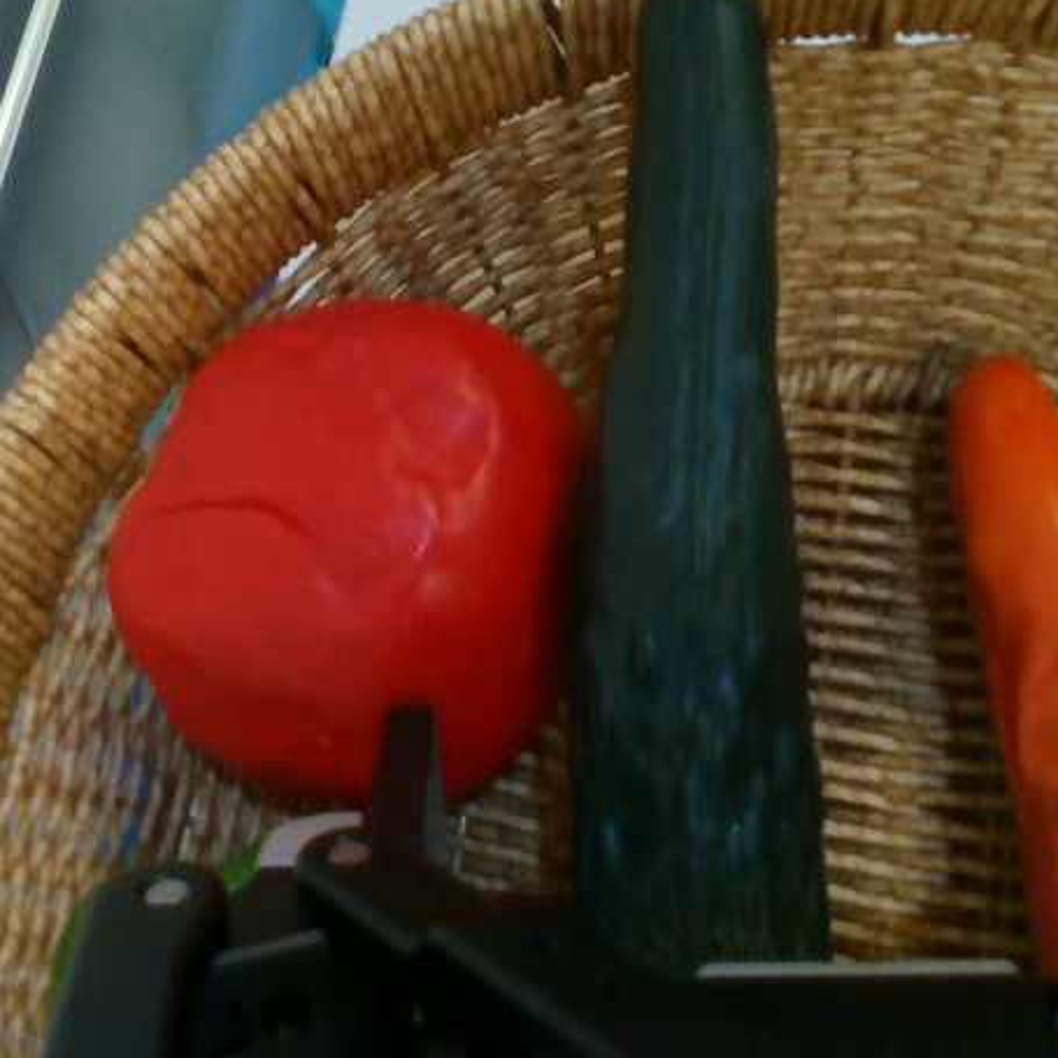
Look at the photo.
- Would a 0.05 meters slot accommodate the round red tomato widthwise?
- Nope.
- Work out how far the cucumber seen at (694, 754) is from the camera's viewpoint.
- Around 0.184 meters.
